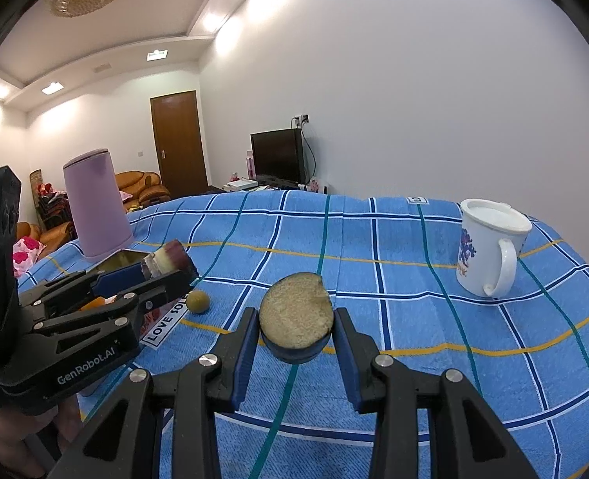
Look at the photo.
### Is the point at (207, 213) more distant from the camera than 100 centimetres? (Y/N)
N

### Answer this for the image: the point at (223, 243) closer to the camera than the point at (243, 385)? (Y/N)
N

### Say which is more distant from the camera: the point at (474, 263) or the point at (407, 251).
the point at (407, 251)

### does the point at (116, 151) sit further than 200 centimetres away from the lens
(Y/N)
Y

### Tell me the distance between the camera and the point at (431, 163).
around 107.3 centimetres

